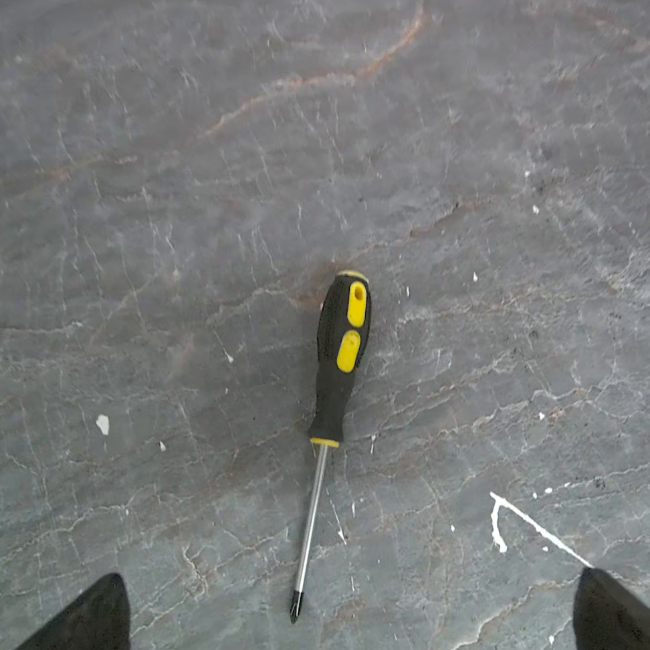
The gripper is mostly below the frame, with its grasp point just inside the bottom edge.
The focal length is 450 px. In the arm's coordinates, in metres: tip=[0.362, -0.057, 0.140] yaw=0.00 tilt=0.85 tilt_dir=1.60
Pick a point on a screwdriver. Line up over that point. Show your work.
Screwdriver: at (347, 305)
Where the gripper would land: (358, 574)
Error right in the image ≈ -0.004 m
Error up in the image ≈ 0.115 m
Image right, in the arm's axes = (cos(yaw), sin(yaw)) = (cos(0.00), sin(0.00)) = (1.000, 0.000)
Image up, in the arm's axes = (-sin(yaw), cos(yaw)) = (0.000, 1.000)
Move = error right * image right + error up * image up = -0.004 * (1.000, 0.000) + 0.115 * (0.000, 1.000) = (-0.004, 0.115) m
New position = tip + move = (0.362, -0.057) + (-0.004, 0.115) = (0.358, 0.058) m
Distance to move = sqrt((-0.004)^2 + 0.115^2) = 0.115 m
Lined up to begin with (within 0.02 m)? 0.115 >= 0.02, so no
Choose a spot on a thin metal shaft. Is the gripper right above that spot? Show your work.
Thin metal shaft: at (297, 595)
Where the gripper would land: (358, 574)
Error right in the image ≈ -0.028 m
Error up in the image ≈ -0.008 m
Image right, in the arm's axes = (cos(yaw), sin(yaw)) = (cos(0.00), sin(0.00)) = (1.000, 0.000)
Image up, in the arm's axes = (-sin(yaw), cos(yaw)) = (0.000, 1.000)
Move = error right * image right + error up * image up = -0.028 * (1.000, 0.000) + (-0.008) * (0.000, 1.000) = (-0.028, -0.008) m
New position = tip + move = (0.362, -0.057) + (-0.028, -0.008) = (0.334, -0.065) m
Distance to move = sqrt((-0.028)^2 + (-0.008)^2) = 0.029 m
Lined up (within 0.02 m)? 0.029 >= 0.02, so no
